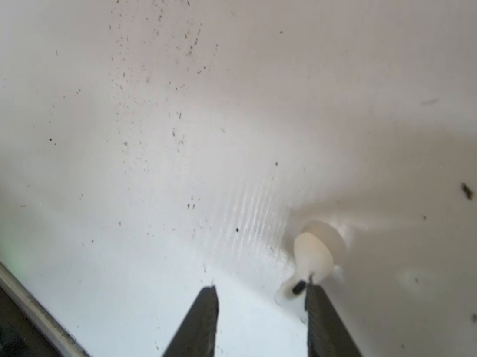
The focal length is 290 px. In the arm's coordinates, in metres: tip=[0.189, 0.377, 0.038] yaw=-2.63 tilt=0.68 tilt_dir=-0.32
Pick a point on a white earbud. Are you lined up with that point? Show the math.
White earbud: at (313, 250)
Spot straight below the gripper: (291, 268)
Gap right in the picture ≈ 0.011 m
Gap up in the picture ≈ 0.010 m
Picture right, in the arm's axes = (cos(yaw), sin(yaw)) = (cos(-2.63), sin(-2.63)) = (-0.872, -0.490)
Picture up, in the arm's axes = (-sin(yaw), cos(yaw)) = (0.490, -0.872)
Move = gap right × picture right + gap up × picture up = 0.011 × (-0.872, -0.490) + 0.010 × (0.490, -0.872) = (-0.005, -0.014) m
Goal = tip + move = (0.189, 0.377) + (-0.005, -0.014) = (0.184, 0.363) m
Distance to move = √((-0.005)² + (-0.014)²) = 0.015 m
Lined up (within 0.02 m)? 0.015 < 0.02, so yes
